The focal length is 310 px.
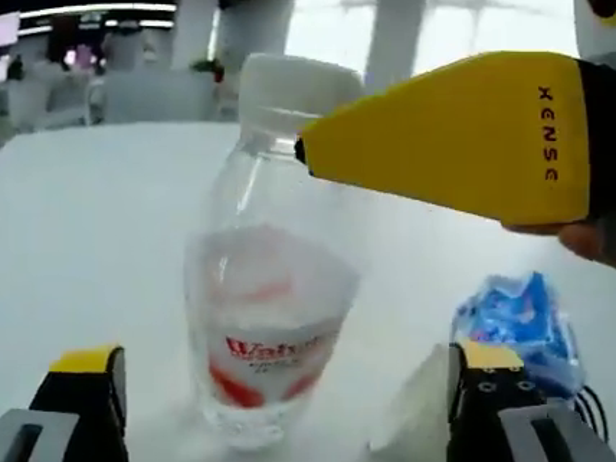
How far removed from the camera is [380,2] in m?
2.575

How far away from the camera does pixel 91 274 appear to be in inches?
8.73

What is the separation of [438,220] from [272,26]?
4.887 metres

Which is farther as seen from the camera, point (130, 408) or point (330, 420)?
point (330, 420)

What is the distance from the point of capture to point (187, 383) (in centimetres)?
16.5

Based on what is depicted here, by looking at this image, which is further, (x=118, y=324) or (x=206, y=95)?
(x=206, y=95)

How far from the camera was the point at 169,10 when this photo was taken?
13.165ft

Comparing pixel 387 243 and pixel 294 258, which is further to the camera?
pixel 387 243

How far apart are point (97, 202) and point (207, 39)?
212.73 inches

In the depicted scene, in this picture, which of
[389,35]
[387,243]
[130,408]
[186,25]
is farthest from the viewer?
[186,25]

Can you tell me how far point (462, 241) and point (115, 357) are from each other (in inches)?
18.61

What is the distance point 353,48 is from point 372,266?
346.5 centimetres

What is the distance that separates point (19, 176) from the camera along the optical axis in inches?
13.45

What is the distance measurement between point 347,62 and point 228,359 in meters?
3.682

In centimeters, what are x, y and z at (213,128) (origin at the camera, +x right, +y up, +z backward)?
(-26.5, 29.1, -80.8)

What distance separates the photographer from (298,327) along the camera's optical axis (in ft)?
0.276

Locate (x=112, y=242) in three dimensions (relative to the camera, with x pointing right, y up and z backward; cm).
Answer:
(-19.9, -1.4, -26.9)

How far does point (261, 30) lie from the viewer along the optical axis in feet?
14.153

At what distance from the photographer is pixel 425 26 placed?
2.289 metres

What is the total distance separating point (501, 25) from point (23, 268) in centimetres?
298.5

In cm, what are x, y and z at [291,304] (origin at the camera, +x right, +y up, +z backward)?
(-0.4, -2.0, -8.0)

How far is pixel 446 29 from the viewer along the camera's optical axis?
6.976 feet

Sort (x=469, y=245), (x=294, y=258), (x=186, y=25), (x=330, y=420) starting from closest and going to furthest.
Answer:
1. (x=294, y=258)
2. (x=330, y=420)
3. (x=469, y=245)
4. (x=186, y=25)
